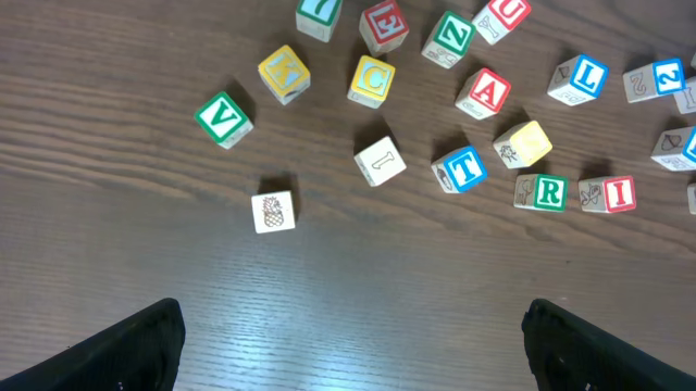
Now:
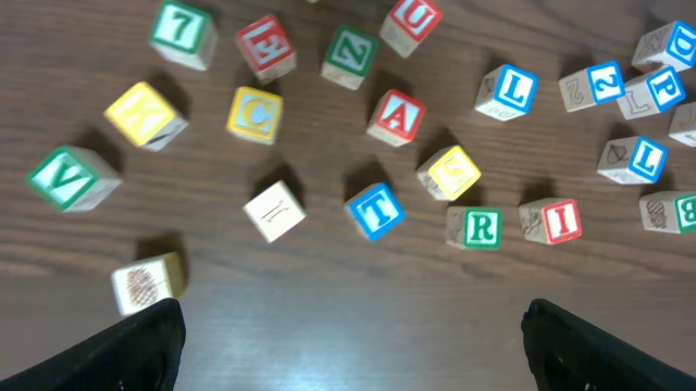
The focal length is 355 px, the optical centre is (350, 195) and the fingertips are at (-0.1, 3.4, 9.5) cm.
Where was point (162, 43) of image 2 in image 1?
[304, 15]
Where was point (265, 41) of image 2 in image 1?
[386, 20]
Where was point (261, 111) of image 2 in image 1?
[378, 77]
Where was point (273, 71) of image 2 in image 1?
[387, 45]
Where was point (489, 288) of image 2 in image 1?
[548, 250]
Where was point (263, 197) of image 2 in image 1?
[374, 147]
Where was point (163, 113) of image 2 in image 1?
[301, 71]
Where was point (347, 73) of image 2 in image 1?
[448, 52]
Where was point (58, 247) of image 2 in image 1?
[200, 177]
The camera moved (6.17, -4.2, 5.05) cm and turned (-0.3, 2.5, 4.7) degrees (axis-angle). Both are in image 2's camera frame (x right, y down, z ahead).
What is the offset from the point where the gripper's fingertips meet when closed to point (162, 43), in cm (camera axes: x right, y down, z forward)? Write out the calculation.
In image 1: (304, 15)
Lens distortion: small
Corrected for the turn = (304, 15) rotated by (0.3, -2.5, -4.7) degrees = (273, 16)
Parallax in x = 273 - 162 = 111 px
Pixels from centre = 273 - 350 = -77 px
Depth = (focal length × move right - pixels from centre × move ahead) / parallax = (355 × 6.17 - (-77) × 5.05) / 111 = (2190.35 - (-388.85)) / 111 = 2579.2 / 111 = 23.2 cm
Right of the camera ≈ -12.4 cm
Down from the camera ≈ -10.1 cm
Offset = (right, down, depth) - fingertips = (-12.4, -10.1, 23.2) - (-0.1, 3.4, 9.5) = (-12.3, -13.5, 13.7) cm
Between the fingers? no
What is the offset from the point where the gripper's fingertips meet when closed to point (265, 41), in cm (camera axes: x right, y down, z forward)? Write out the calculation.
In image 1: (386, 20)
Lens distortion: small
Corrected for the turn = (386, 20) rotated by (0.3, -2.5, -4.7) degrees = (356, 16)
Parallax in x = 356 - 265 = 91 px
Pixels from centre = 356 - 350 = 6 px
Depth = (focal length × move right - pixels from centre × move ahead) / parallax = (355 × 6.17 - 6 × 5.05) / 91 = (2190.35 - 30.3) / 91 = 2160.05 / 91 = 23.7 cm
Right of the camera = (x - centre x) × depth / focal length = (265 - 350) × 23.7 / 355 = -5.7 cm
Down from the camera = (y - centre y) × depth / focal length = (41 - 195) × 23.7 / 355 = -10.3 cm
Offset = (right, down, depth) - fingertips = (-5.7, -10.3, 23.7) - (-0.1, 3.4, 9.5) = (-5.6, -13.7, 14.2) cm
Between the fingers? no
